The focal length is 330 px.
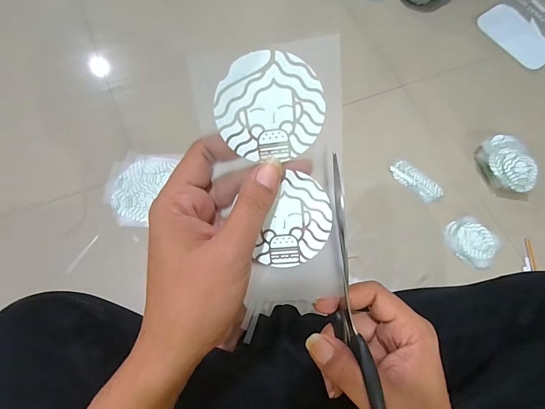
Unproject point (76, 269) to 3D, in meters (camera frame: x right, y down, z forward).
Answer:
(-0.320, 0.106, 0.537)

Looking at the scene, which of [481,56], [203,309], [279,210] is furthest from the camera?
[481,56]

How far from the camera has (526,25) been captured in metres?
0.867

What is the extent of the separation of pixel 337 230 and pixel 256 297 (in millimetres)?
323

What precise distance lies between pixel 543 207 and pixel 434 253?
285mm

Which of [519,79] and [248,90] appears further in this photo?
[519,79]

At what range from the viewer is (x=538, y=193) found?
27.46 inches

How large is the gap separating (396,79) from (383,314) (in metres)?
0.653

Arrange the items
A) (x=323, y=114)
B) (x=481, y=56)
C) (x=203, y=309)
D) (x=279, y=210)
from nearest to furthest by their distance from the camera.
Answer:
(x=203, y=309) < (x=323, y=114) < (x=279, y=210) < (x=481, y=56)

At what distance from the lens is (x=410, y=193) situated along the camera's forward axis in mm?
655

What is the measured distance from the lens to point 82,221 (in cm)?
56.2

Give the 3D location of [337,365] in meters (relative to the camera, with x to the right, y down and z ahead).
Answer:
(0.043, 0.108, 0.220)

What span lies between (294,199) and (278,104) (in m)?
0.064

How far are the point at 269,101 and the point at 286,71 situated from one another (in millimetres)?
20

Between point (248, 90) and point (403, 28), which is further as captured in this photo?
point (403, 28)

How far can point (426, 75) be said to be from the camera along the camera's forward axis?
0.767 meters

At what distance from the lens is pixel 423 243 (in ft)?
2.038

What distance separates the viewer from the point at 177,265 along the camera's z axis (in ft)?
0.628

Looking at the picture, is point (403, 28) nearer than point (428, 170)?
No

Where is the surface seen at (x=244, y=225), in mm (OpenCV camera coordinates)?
(-17, 13, 201)

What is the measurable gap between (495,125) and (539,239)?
0.282 metres

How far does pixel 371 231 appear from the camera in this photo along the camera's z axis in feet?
2.033

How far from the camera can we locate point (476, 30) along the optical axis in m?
0.837
